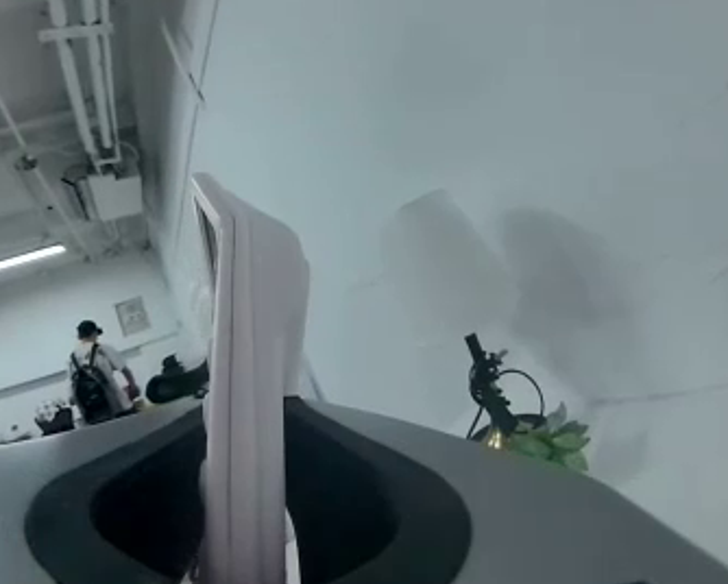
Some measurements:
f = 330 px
What distance separates the point at 430,327 from the camera? (in feet) Leave out the unit.
1.4
What distance separates the point at 504,288 from the camera? (in feet) Leave out the unit.
1.3
What distance separates the point at 149,190 from the camera? (in feet) Leave out the unit.
10.8
What distance separates the point at 500,341 from the camera? (in feet) Leave out the unit.
1.9
What distance separates the point at 134,203 from the camera? (in feet) Leave out the unit.
9.8
What distance separates the point at 57,107 from the camera? (in feet) Leave out the unit.
6.1
Now find how far the point at 149,190 is from the point at 504,288. (in feet) Leave out the unit.
13.7
Give me the direct distance from the point at 430,327 to the point at 96,197. (in feet) Leave out the unit.
11.7
